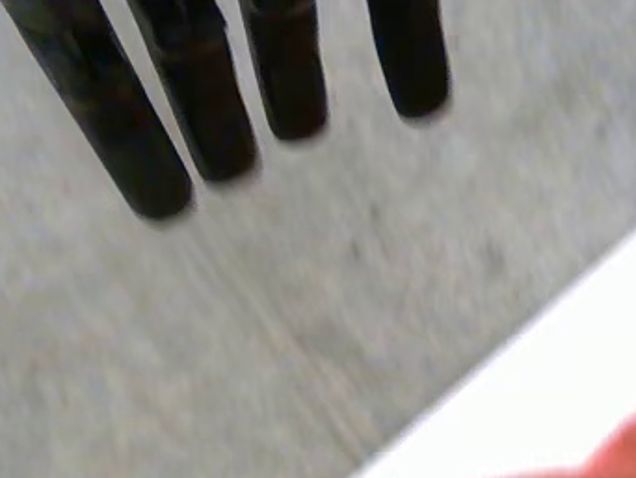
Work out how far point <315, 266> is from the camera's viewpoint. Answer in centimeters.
The camera is 61.6 centimeters from point <315, 266>.
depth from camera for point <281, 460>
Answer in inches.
The depth is 22.5 inches.
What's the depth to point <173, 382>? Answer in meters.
Roughly 0.560 meters from the viewpoint.
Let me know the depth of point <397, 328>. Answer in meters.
0.628 meters or so.
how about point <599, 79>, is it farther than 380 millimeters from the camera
Yep.
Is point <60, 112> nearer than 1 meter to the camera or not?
Yep.
